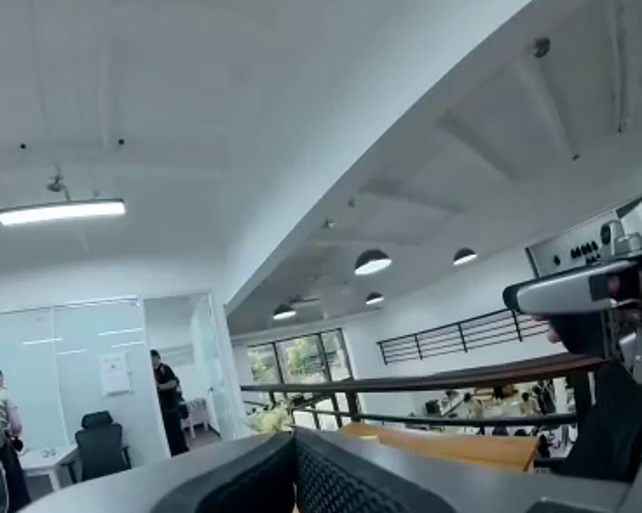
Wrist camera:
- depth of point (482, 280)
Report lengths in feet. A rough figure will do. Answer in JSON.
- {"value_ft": 21}
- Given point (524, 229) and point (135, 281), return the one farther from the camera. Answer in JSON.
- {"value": "point (524, 229)"}
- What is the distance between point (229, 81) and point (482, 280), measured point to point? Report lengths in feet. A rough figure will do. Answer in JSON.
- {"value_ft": 23}
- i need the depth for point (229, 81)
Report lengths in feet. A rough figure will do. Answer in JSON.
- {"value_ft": 7}
